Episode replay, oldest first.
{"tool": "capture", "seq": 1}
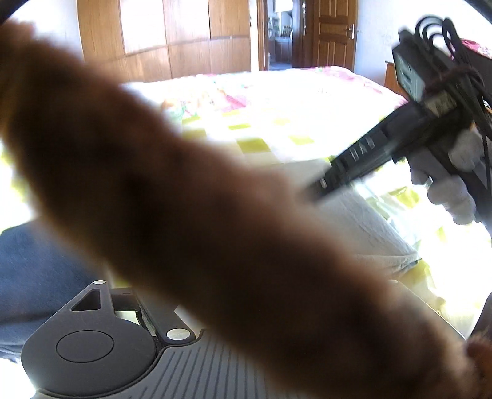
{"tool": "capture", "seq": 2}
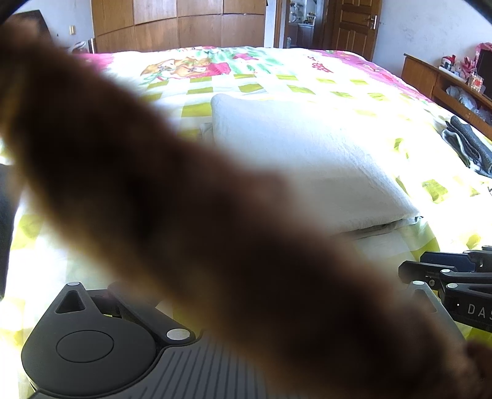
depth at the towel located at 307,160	0.8 ft
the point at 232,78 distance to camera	1.7 ft
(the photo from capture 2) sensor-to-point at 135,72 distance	2.1 ft
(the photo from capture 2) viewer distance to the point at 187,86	1.5 ft
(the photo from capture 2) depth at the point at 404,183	0.8 ft
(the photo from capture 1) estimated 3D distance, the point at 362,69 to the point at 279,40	7.8 ft
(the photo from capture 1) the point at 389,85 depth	4.7 ft
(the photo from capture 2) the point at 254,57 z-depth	2.4 ft
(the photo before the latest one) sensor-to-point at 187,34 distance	5.6 ft
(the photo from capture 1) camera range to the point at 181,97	2.6 ft
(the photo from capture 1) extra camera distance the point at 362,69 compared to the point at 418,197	5.8 ft
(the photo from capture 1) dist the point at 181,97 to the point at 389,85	5.6 ft
